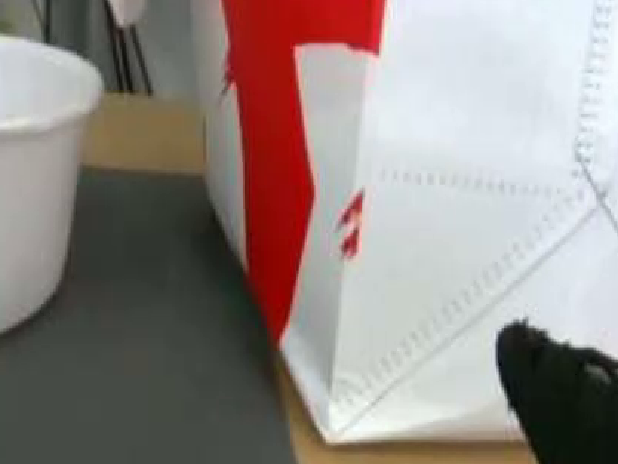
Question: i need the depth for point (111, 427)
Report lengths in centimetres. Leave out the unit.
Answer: 30.5

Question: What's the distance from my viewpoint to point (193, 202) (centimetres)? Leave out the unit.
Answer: 55.8

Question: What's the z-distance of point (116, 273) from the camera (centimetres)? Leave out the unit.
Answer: 43.5

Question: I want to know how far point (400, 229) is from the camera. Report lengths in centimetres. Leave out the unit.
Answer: 30.1

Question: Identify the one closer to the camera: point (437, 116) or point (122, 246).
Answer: point (437, 116)

